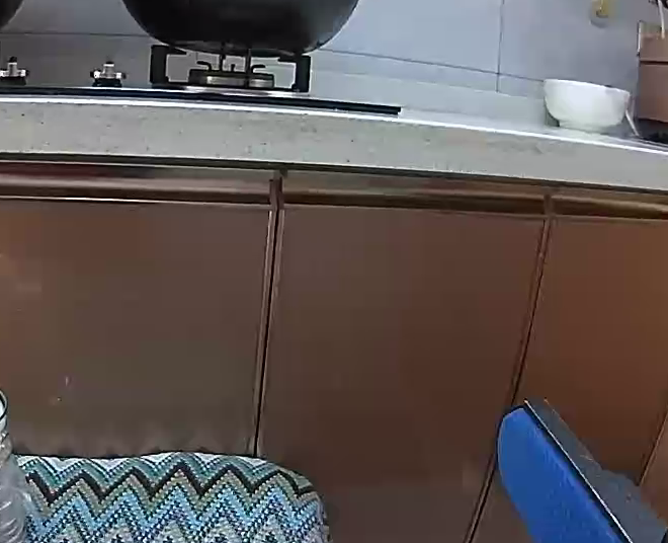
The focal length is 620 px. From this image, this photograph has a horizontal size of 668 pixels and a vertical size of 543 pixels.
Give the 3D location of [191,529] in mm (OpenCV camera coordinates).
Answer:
(-109, 213, 471)

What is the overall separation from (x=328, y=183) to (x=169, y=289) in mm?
167

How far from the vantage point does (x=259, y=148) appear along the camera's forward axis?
505 millimetres

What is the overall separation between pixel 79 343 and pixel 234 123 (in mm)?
239

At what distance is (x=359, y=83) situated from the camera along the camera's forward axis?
1117 millimetres

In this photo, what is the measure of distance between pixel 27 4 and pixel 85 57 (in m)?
0.14

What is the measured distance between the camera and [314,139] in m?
0.52

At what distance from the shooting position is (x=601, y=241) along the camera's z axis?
2.199ft

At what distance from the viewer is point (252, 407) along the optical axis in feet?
1.95

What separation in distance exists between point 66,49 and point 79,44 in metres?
0.03

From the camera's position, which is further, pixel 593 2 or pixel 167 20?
pixel 593 2

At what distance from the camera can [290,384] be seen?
1.964 ft

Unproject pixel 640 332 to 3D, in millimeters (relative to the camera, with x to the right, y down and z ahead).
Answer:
(399, 84, 740)

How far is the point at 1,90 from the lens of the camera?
0.47 m

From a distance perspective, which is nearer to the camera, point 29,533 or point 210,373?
point 29,533

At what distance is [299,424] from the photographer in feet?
2.03

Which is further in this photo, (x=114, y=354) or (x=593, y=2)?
(x=593, y=2)
